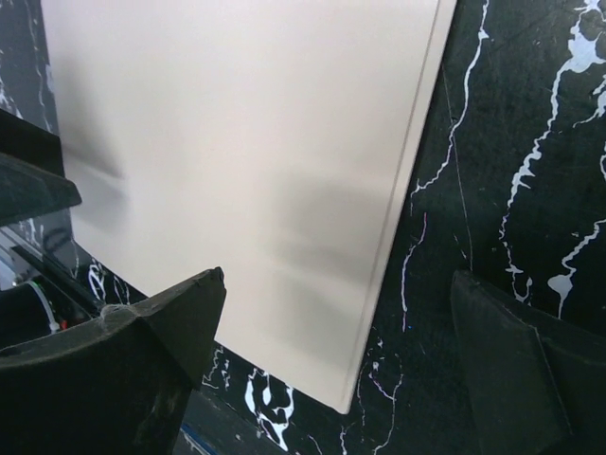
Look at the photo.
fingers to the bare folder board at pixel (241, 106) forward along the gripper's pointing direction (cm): 8.4
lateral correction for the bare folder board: left
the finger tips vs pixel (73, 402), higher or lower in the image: higher
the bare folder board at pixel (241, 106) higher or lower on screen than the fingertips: higher
